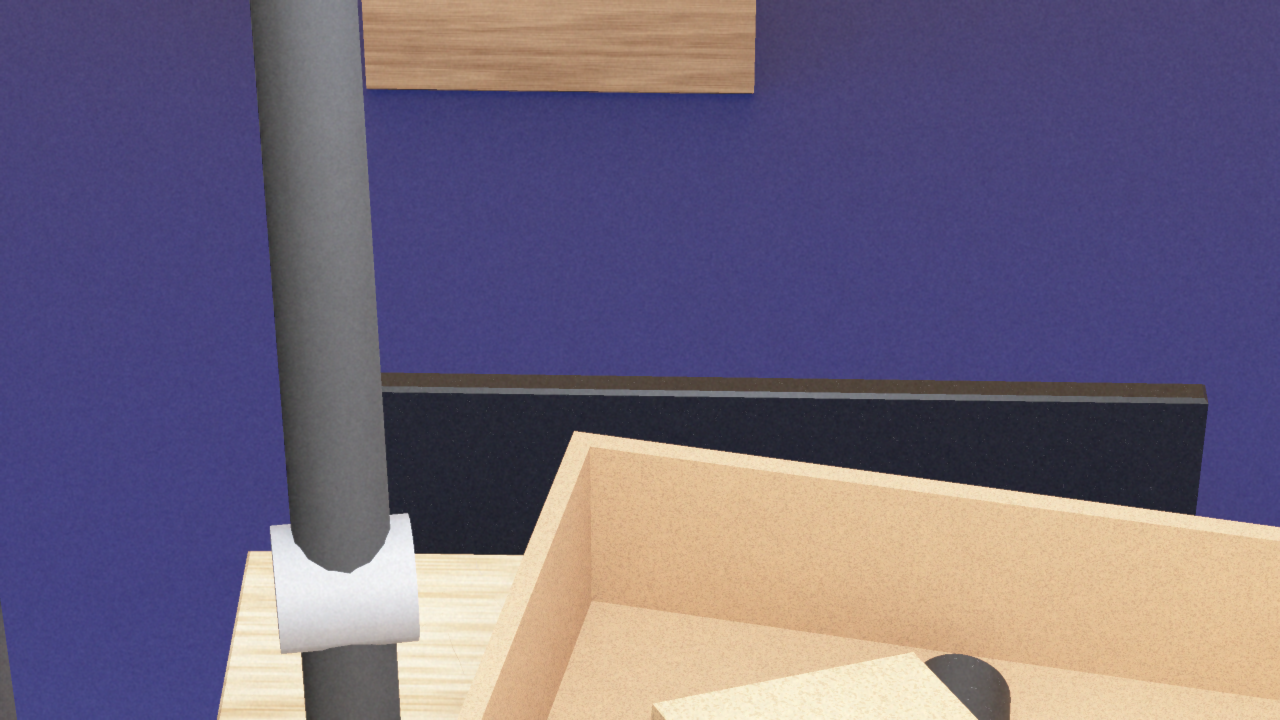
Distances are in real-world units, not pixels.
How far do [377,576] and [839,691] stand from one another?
0.250 m

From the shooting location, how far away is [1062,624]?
2052mm

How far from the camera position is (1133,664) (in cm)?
205.7

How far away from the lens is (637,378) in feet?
11.007

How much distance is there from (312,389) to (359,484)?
0.061m

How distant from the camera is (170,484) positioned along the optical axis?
3.562 meters

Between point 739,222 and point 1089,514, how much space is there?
1.973 m

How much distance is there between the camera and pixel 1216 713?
203.9 cm

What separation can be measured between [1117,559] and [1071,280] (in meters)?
1.866

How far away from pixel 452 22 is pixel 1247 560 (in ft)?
7.437

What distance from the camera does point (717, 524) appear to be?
2.067 meters

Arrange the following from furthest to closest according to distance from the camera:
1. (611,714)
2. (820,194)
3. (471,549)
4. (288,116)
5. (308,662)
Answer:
1. (820,194)
2. (471,549)
3. (611,714)
4. (308,662)
5. (288,116)

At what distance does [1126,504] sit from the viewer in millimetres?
3400

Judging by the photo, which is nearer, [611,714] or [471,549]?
[611,714]

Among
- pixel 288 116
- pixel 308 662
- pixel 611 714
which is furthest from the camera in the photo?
pixel 611 714

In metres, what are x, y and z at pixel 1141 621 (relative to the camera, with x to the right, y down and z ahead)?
(0.292, 0.152, 2.037)

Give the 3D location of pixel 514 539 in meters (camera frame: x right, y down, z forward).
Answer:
(-0.123, 0.177, 3.445)

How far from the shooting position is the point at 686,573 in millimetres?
2094

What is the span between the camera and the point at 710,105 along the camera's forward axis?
416.0 centimetres

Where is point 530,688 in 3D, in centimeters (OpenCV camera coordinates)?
(-6.2, 18.5, 197.6)

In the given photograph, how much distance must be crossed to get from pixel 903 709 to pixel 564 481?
0.958 feet

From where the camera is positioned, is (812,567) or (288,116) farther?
(812,567)
